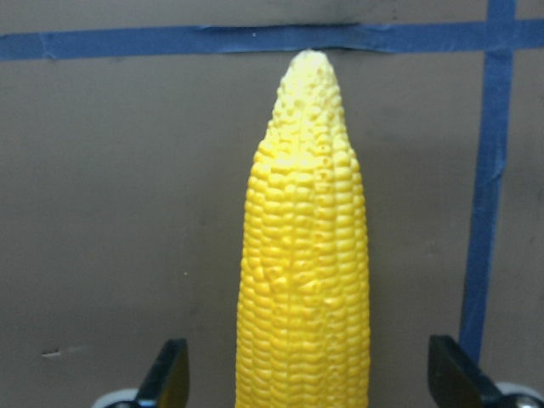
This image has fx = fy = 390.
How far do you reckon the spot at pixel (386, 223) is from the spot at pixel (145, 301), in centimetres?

11.2 cm.

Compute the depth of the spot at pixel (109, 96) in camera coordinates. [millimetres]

158 mm.

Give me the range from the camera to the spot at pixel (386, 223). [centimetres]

16.1 cm.

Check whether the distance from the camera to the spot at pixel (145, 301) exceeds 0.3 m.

No.

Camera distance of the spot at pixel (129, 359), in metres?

0.186 m.

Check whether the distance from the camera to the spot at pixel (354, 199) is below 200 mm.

Yes.

